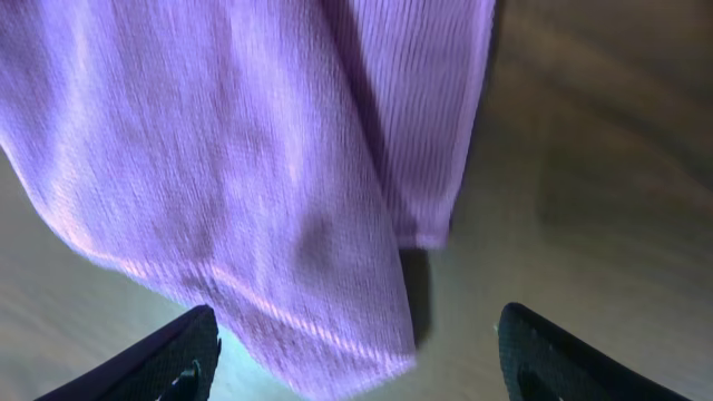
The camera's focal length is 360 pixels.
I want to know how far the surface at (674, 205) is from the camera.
0.109 m.
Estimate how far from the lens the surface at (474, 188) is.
0.121 m.
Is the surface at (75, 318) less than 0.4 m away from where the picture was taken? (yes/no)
Yes.
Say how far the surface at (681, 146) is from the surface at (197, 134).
0.157 m.
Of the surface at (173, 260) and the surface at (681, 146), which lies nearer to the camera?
The surface at (681, 146).
